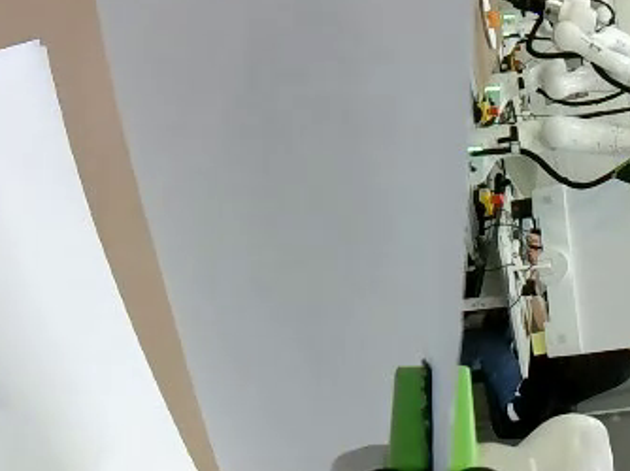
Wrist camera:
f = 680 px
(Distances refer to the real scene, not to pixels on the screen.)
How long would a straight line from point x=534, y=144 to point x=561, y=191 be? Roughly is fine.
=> 0.2 metres
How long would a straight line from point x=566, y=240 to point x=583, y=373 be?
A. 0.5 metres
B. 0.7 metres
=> B
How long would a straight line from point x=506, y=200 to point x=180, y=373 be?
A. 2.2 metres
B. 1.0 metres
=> A
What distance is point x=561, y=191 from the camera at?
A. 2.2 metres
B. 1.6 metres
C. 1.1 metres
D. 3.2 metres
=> A
